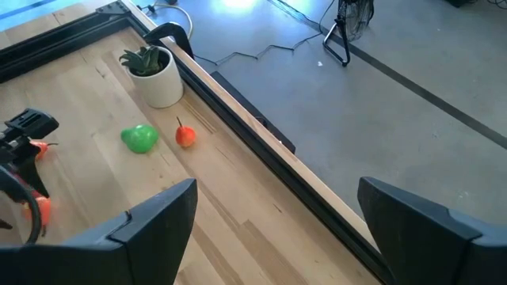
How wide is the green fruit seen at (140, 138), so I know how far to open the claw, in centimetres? Probably around 5.2 centimetres.
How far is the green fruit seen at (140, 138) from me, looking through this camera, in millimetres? Roughly 398 millimetres from the viewpoint.
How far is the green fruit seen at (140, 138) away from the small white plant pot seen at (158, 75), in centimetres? roughly 10.2 centimetres
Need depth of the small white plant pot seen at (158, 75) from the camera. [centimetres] Maybe 39.7 centimetres.
